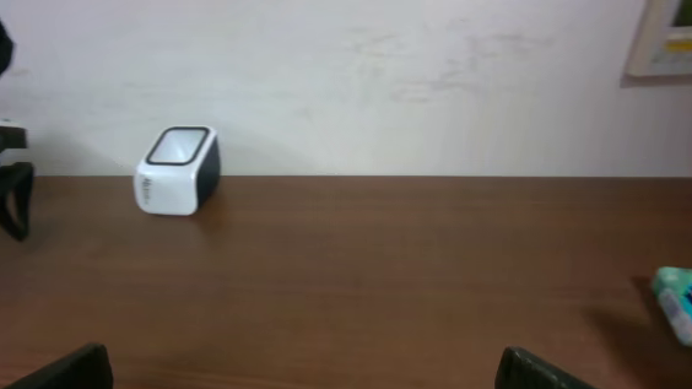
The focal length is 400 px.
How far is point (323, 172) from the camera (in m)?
0.633
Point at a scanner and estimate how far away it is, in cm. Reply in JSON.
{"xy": [178, 171], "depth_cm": 51.5}
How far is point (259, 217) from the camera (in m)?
0.524
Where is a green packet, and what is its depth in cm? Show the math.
Position in the image: (679, 301)
Endpoints: (674, 268), (674, 331)
Span in the image = 331 - 268 = 63 px
Real span ≈ 5.2 cm
Distance = focal length * real span / span in the image = 400 * 5.2 / 63 = 33.0 cm
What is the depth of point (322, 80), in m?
0.565
